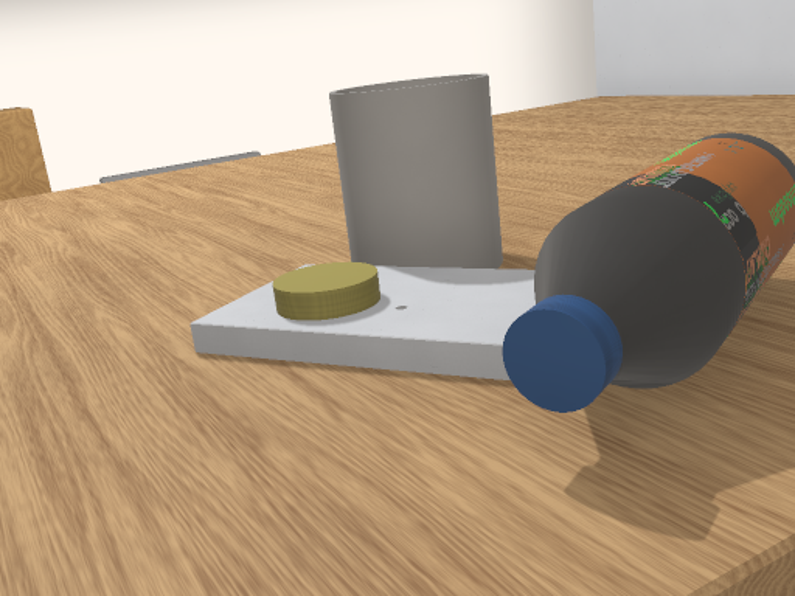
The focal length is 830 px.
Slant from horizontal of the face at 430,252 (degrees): 90 deg
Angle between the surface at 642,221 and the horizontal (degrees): 32 deg
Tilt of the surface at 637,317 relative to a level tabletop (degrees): 73 deg
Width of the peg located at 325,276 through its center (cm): 5 cm
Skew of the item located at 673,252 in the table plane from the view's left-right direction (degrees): 56 deg
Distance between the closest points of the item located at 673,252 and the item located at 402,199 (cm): 8 cm
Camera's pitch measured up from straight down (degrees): 73 deg
